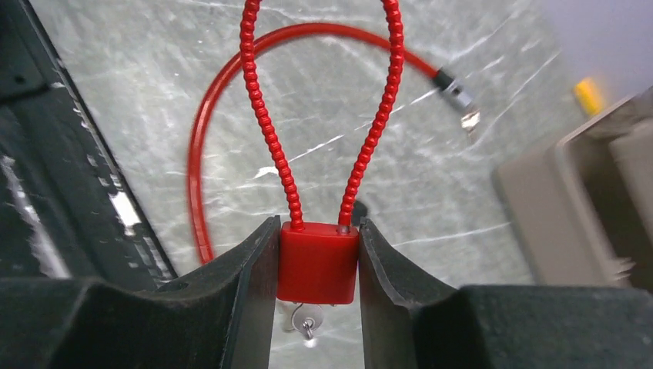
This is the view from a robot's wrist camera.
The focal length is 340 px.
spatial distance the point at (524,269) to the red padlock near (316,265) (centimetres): 44.0
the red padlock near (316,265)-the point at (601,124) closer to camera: red padlock near (316,265)
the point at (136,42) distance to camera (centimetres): 31.5
